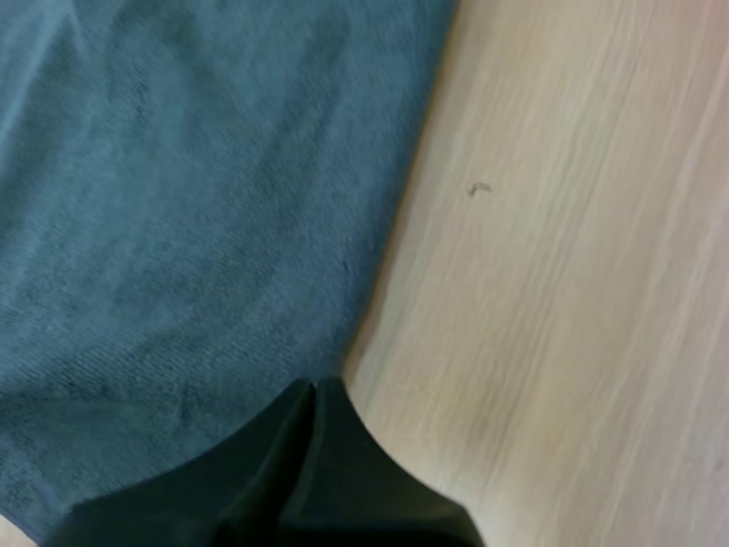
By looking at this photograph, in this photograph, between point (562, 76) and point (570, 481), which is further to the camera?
point (562, 76)

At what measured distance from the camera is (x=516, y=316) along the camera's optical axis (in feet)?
0.593

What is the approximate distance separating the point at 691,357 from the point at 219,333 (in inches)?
7.33

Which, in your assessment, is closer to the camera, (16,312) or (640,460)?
(640,460)

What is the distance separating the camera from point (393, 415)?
0.186m

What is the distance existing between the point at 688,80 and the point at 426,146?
0.362 ft

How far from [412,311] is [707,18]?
6.87 inches

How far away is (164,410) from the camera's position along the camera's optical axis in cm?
20.2

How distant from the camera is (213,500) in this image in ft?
0.185

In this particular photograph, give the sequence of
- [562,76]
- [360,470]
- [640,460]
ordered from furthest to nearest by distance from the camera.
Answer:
1. [562,76]
2. [640,460]
3. [360,470]

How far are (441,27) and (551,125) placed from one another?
0.071 meters

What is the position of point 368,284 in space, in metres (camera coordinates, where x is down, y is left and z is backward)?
(0.003, 0.000, -0.197)

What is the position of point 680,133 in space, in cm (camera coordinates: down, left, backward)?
(-5.9, -12.7, -17.8)

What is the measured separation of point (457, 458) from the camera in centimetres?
17.5

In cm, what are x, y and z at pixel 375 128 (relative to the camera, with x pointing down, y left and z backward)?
(-7.0, -0.4, -20.6)

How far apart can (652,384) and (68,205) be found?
27.5 cm

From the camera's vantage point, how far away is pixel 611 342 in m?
0.168

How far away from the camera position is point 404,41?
21.0 centimetres

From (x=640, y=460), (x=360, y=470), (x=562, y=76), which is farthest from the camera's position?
(x=562, y=76)

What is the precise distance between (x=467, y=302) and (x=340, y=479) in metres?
0.133

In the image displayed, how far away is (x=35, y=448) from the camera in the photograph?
0.202 meters

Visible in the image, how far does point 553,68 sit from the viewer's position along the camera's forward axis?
7.85 inches

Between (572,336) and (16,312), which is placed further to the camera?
(16,312)
